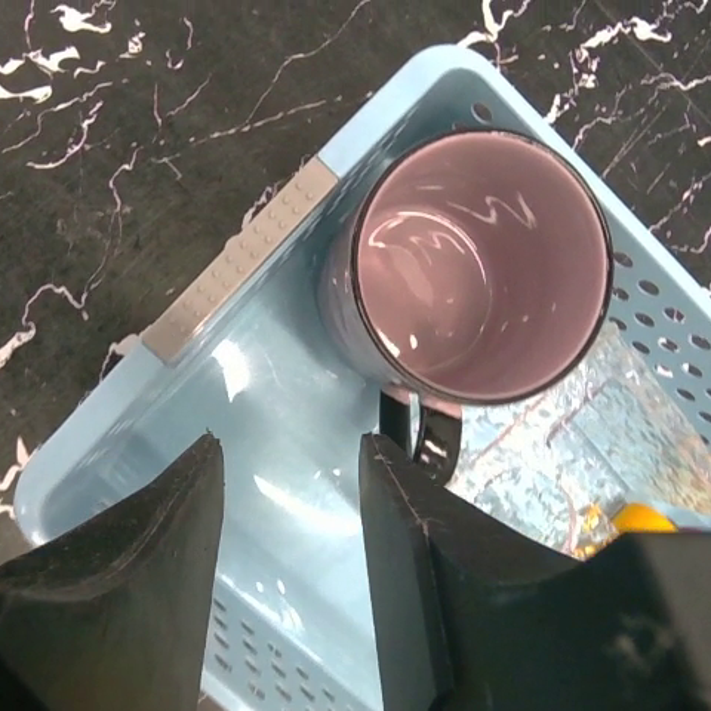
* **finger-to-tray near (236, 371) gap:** 133 millimeters.
